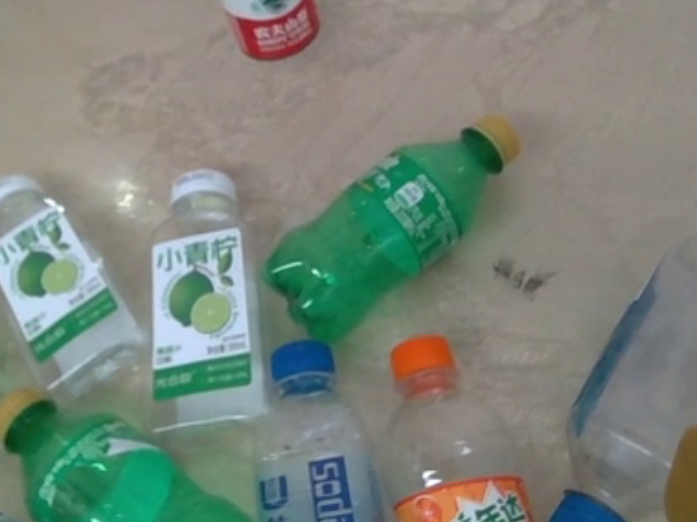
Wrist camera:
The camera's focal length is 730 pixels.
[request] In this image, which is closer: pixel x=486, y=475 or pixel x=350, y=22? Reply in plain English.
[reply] Pixel x=486, y=475 is closer to the camera.
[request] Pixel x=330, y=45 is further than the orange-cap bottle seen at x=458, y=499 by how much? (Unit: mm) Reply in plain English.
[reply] Pixel x=330, y=45 is 213 millimetres farther back.
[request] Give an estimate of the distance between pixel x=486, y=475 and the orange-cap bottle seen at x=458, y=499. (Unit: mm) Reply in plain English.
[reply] ~16 millimetres
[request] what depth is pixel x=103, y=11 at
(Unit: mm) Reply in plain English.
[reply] I'd estimate 580 millimetres.
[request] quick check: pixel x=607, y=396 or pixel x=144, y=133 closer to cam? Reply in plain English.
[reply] Pixel x=607, y=396 is closest.
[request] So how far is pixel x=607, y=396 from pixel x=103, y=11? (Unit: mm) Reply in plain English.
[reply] Just about 485 millimetres.
